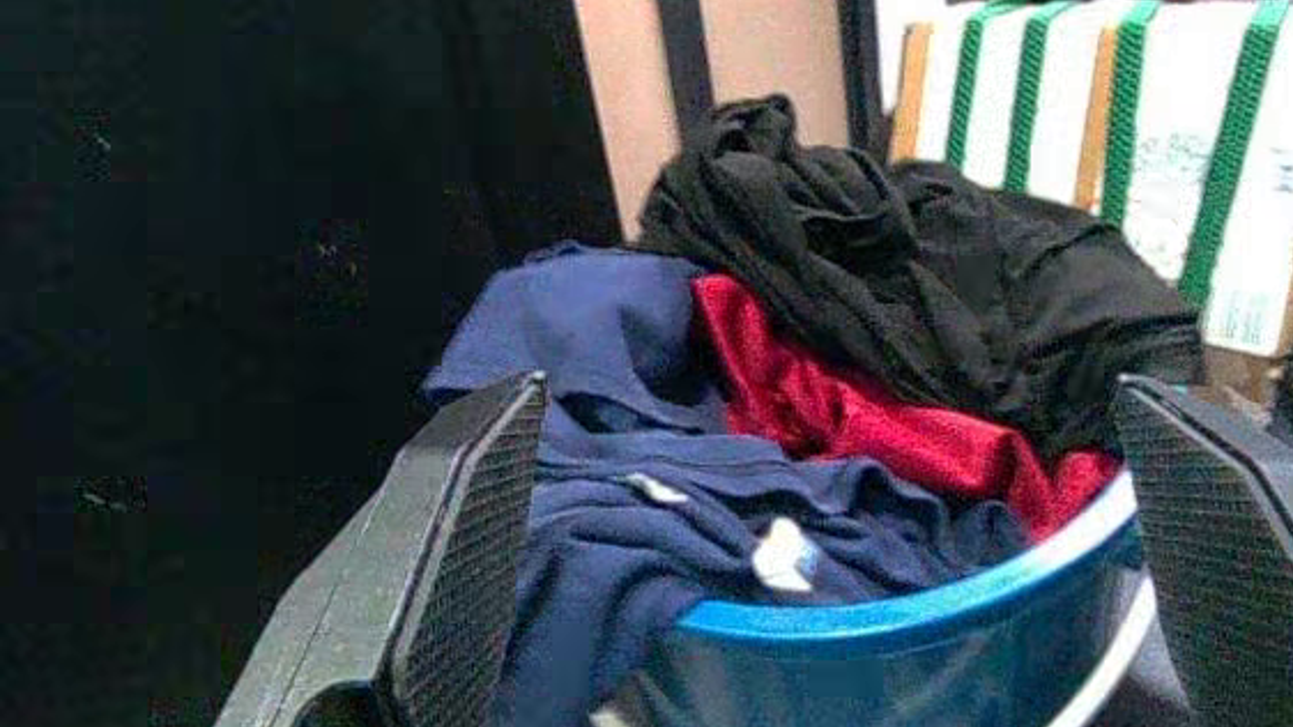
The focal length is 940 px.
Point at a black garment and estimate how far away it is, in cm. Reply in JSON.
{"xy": [999, 304], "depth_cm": 45.1}
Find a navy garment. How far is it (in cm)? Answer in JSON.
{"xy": [656, 504], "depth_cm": 33.6}
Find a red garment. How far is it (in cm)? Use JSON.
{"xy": [815, 408], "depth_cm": 43.7}
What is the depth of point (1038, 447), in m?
0.42
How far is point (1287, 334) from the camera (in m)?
0.43
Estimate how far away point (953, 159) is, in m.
0.54
